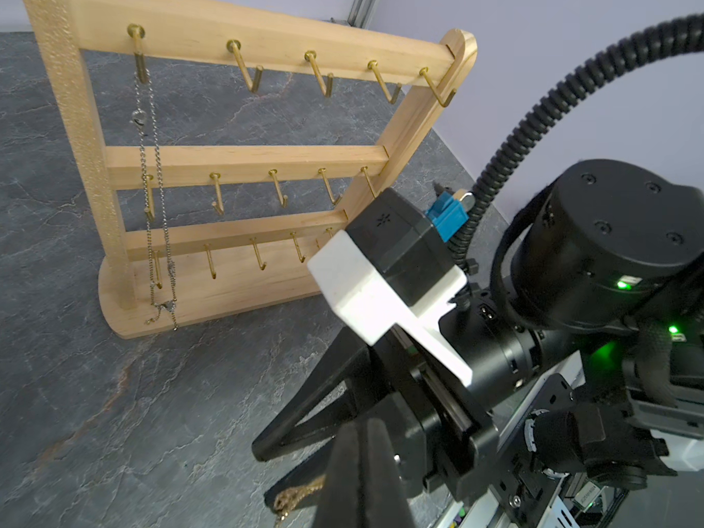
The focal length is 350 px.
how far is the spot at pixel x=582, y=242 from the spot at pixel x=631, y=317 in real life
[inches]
2.4

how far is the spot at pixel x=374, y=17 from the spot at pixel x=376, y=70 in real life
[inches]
27.2

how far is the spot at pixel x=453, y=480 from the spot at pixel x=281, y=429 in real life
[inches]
3.3

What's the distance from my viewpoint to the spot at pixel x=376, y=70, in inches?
7.8

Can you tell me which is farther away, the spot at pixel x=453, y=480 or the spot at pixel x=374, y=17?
spot at pixel x=374, y=17

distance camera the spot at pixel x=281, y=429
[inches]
7.1

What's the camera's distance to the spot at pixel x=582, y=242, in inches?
5.0

